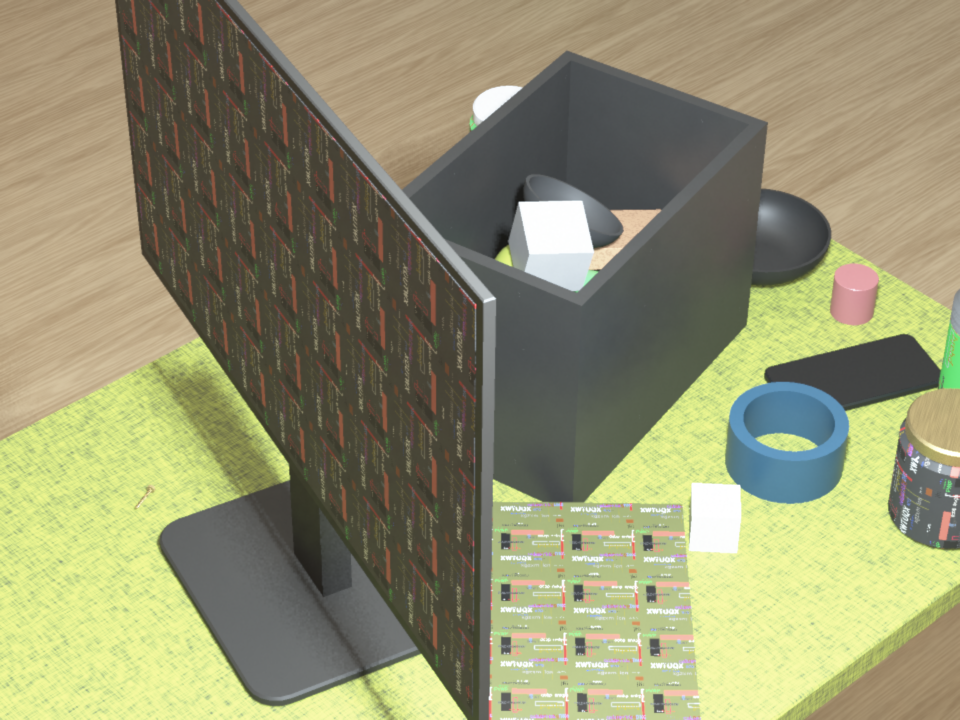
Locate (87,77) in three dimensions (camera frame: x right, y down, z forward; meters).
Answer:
(-0.622, -0.447, 3.725)

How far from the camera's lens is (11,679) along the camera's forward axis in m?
1.789

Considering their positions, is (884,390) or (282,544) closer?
(282,544)

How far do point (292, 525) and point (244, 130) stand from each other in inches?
14.49

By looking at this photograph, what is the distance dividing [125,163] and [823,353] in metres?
1.711

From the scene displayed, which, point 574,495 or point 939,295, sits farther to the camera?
point 939,295

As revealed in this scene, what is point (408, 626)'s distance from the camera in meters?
1.644

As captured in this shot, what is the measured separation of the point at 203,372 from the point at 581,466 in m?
0.369

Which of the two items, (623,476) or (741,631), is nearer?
(741,631)

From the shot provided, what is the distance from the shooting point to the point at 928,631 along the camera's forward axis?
2.815m

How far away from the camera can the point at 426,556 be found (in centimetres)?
156.3

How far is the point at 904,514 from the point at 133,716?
0.634 m

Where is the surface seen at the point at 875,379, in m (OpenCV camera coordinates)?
(0.346, 0.017, 2.055)

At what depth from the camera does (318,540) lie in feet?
5.936

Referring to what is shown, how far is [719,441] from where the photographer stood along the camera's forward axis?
6.574 ft

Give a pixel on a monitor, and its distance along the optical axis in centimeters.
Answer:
[316, 367], 165.1 centimeters

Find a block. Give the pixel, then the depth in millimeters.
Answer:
(714, 518), 1877 millimeters

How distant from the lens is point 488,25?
3.854 meters

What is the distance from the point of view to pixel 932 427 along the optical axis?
6.108 feet
